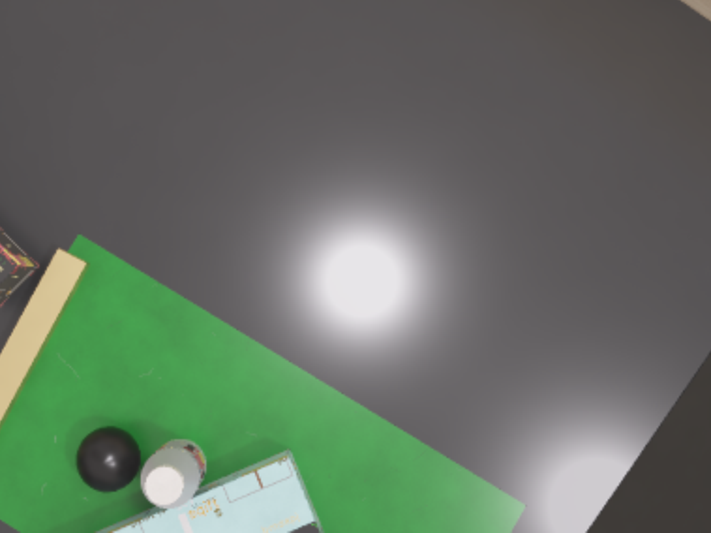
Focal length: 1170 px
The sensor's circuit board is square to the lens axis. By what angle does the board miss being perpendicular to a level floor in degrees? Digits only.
87

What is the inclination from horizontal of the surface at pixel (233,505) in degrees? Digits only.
0

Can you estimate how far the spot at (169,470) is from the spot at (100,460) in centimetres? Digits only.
9

